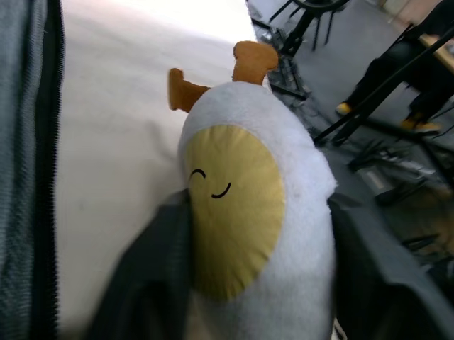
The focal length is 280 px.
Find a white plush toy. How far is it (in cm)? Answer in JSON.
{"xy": [260, 180], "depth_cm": 6.9}
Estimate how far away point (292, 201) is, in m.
0.067
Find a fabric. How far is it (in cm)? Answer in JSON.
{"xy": [286, 304], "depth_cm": 6.2}
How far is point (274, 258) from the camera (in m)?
0.063
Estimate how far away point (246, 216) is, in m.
0.068
